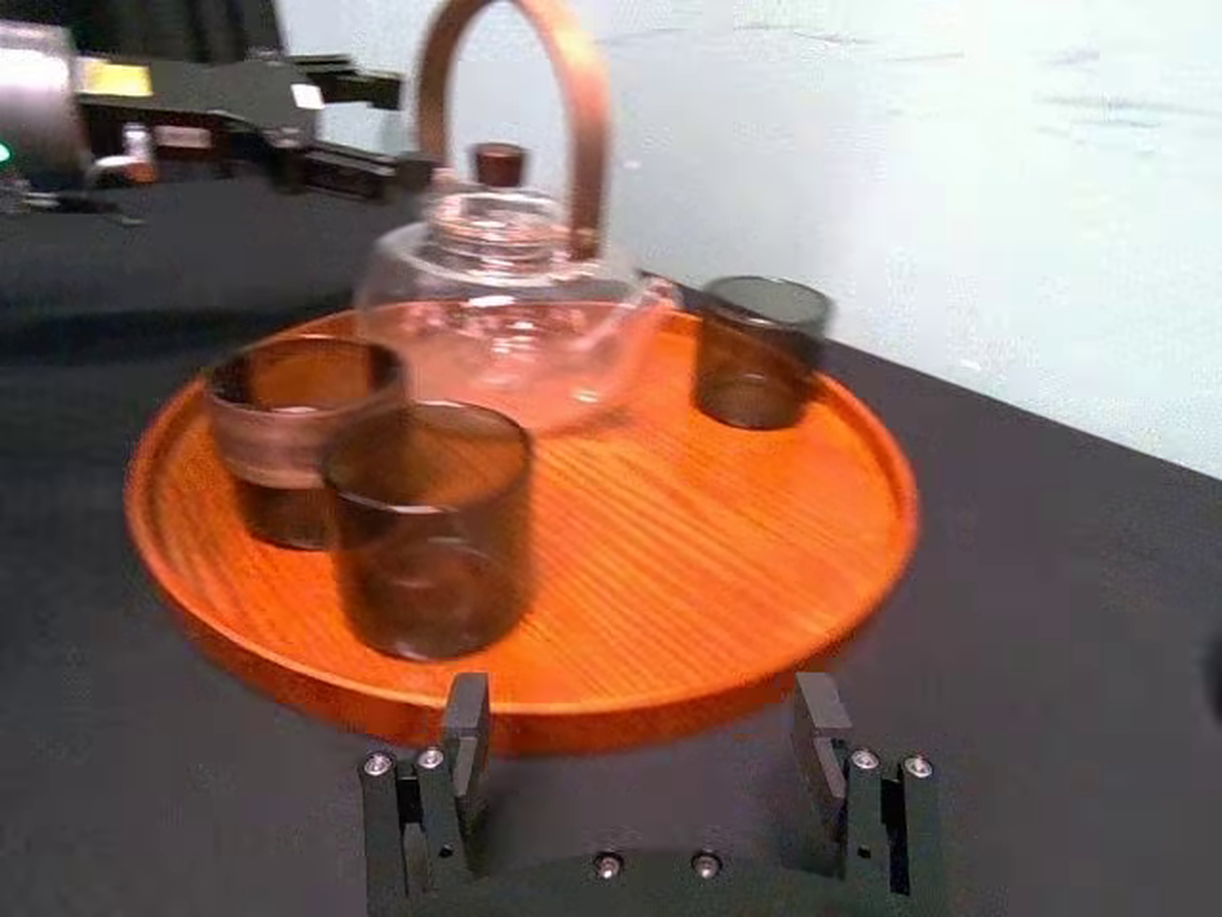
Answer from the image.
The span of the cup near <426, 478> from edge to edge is six centimetres.
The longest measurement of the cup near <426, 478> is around nine centimetres.
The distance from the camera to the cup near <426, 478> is twenty-six centimetres.
